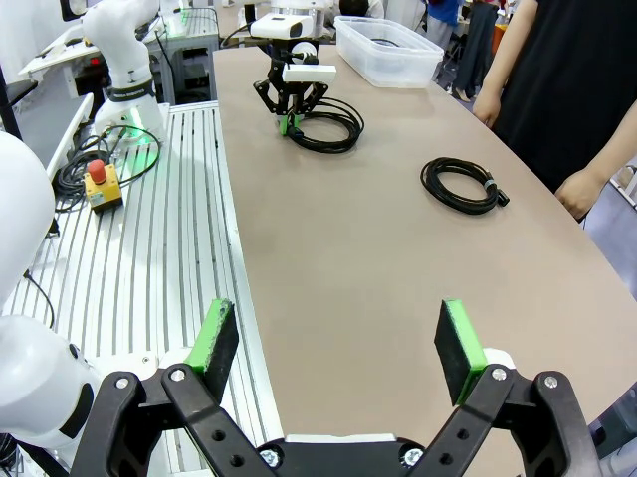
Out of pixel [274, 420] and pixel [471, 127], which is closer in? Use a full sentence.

Of pixel [471, 127] and pixel [274, 420], the one nearer the lens is pixel [274, 420].

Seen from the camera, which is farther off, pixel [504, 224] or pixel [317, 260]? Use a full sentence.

In this photo, of pixel [504, 224] and pixel [317, 260], the more distant one is pixel [504, 224].

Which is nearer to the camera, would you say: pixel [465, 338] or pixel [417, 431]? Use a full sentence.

Of pixel [465, 338] and pixel [417, 431], the shallower in depth is pixel [465, 338].

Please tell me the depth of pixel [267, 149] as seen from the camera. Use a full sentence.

The camera depth at pixel [267, 149] is 0.605m.

